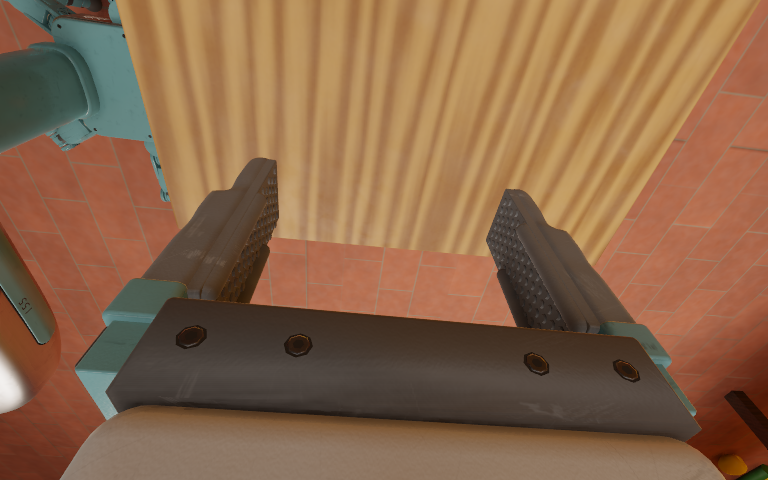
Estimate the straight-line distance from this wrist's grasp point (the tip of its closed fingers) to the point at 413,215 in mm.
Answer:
314

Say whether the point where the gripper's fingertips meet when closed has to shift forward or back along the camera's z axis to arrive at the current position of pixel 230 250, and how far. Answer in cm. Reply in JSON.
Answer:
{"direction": "back", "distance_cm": 5.9}

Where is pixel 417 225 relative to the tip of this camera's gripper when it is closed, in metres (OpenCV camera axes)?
(0.043, -0.003, 0.321)

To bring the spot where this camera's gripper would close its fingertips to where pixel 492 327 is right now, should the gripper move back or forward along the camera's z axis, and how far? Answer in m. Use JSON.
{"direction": "back", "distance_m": 0.083}

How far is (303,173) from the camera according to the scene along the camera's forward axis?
1.400 ft

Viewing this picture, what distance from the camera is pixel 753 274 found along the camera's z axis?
5.401 ft

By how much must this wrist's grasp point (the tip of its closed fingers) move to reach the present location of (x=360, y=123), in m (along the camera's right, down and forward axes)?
(-0.029, -0.114, 0.239)

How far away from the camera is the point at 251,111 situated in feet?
1.25

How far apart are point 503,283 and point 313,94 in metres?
0.32

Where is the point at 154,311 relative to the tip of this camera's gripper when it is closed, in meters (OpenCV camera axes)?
(-0.049, 0.031, -0.081)

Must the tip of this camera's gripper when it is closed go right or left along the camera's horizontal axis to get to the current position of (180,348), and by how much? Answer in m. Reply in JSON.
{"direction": "left", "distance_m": 0.035}

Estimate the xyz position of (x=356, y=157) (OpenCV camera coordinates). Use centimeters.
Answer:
(-3.3, -9.8, 41.5)

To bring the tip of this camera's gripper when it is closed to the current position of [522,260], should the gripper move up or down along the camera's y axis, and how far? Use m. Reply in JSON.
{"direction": "down", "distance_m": 0.024}

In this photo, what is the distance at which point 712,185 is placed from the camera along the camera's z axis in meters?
1.36

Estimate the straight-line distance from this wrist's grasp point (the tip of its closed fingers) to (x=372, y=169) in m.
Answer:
0.28

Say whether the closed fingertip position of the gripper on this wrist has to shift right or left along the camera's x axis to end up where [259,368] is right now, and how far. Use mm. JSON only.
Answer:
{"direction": "left", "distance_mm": 22}

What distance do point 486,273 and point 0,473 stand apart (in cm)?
420.6

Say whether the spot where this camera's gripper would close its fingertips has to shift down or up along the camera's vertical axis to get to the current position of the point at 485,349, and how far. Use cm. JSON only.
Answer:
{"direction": "down", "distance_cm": 3.7}

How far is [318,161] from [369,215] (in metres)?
0.10

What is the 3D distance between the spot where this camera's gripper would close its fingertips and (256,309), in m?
0.10
